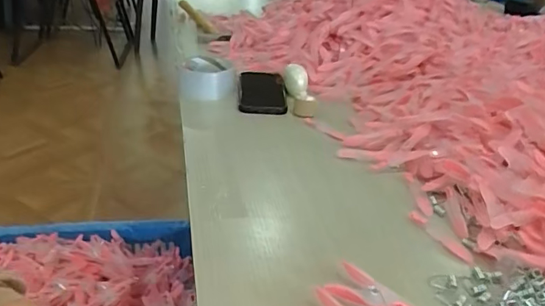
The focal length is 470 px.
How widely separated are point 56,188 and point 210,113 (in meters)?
1.12

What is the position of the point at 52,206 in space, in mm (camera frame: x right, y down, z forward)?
(-747, 183, 1601)

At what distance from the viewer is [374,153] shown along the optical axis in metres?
0.60

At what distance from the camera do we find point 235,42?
946 mm

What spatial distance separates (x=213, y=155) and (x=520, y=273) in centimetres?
35.1

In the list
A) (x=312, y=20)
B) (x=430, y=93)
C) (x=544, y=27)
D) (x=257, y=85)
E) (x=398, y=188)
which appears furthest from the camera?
(x=544, y=27)

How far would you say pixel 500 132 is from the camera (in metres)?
0.58

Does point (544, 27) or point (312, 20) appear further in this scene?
point (544, 27)

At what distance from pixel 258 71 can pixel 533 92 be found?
434 millimetres

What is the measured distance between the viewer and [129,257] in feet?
2.92

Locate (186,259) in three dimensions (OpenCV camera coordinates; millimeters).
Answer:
(-171, 212, 935)

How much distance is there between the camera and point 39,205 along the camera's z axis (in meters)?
1.61

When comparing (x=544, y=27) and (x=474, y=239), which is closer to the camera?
(x=474, y=239)

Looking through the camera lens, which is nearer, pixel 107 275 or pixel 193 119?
pixel 193 119

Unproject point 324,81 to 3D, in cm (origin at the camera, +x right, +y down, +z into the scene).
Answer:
(9.0, -12.4, 81.4)

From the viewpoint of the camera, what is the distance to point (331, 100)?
0.76 meters

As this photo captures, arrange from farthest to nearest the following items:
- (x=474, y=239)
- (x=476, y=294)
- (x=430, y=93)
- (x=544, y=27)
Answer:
(x=544, y=27) → (x=430, y=93) → (x=474, y=239) → (x=476, y=294)

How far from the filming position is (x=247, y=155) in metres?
0.59

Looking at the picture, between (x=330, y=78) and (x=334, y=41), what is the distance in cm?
10.4

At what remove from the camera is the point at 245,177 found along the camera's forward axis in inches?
21.21

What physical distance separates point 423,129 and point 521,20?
662 millimetres

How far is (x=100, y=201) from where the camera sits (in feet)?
5.06

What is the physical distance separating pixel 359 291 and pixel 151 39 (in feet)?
7.12
